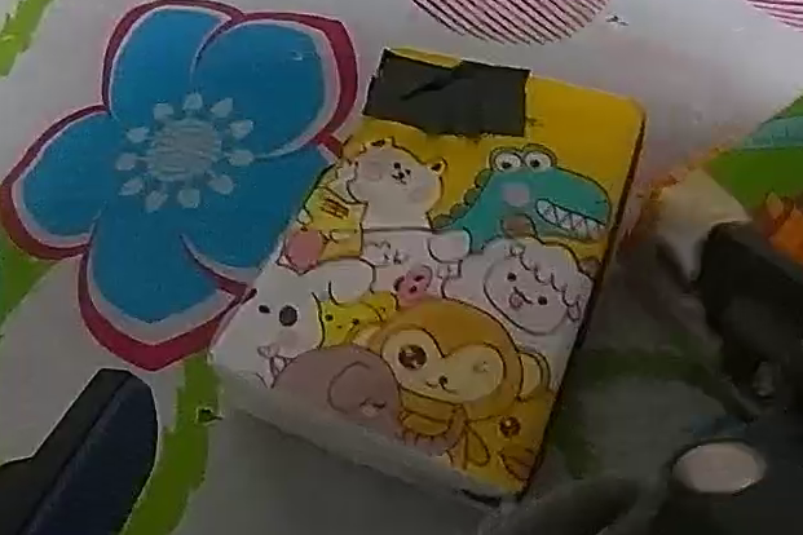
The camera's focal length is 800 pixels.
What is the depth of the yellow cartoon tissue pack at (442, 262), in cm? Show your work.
True size ≈ 4.9 cm
Edge pixels: (297, 213), (587, 311)
Size in the image = √((587 − 297)² + (311 − 213)²) = 306 px
Distance from the camera = focal length × true size / size in the image = 800 × 4.9 / 306 = 12.8 cm
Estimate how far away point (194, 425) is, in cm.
12.9
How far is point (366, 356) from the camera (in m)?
0.11
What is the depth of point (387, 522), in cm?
11.9
